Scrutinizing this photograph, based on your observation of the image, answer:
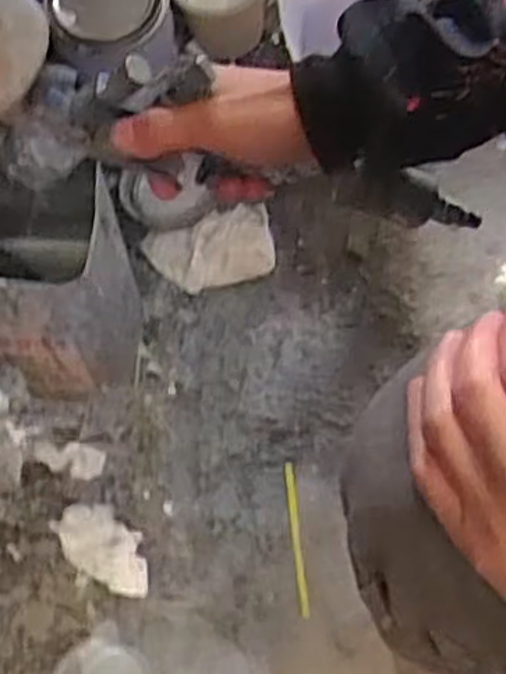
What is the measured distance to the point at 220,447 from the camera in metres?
0.761

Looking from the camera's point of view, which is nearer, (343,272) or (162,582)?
(162,582)

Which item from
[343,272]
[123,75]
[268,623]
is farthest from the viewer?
[343,272]

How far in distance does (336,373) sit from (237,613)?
20.7 cm

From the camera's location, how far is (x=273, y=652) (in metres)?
0.715

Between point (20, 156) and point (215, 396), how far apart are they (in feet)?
1.070

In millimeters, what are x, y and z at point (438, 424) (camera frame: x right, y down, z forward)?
(65, 30, 322)

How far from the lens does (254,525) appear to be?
74.6 centimetres

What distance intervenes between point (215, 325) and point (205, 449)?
0.108m

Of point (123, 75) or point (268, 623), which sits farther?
point (268, 623)

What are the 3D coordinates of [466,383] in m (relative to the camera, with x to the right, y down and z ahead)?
(0.074, 0.016, 0.318)

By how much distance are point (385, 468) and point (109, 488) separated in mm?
418

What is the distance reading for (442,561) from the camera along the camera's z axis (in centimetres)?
36.7

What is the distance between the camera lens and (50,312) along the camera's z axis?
571 mm

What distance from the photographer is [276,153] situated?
0.472 m

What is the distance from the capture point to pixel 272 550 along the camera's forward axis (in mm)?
740

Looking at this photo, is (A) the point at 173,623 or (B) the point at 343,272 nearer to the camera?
(A) the point at 173,623

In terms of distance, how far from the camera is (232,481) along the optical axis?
755mm

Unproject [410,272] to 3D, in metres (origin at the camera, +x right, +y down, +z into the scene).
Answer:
(0.140, -0.058, 0.804)

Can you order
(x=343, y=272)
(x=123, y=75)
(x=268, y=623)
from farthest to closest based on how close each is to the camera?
(x=343, y=272) → (x=268, y=623) → (x=123, y=75)

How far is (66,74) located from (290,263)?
38.1 centimetres

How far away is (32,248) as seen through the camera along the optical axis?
0.702m

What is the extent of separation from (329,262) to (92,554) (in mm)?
315
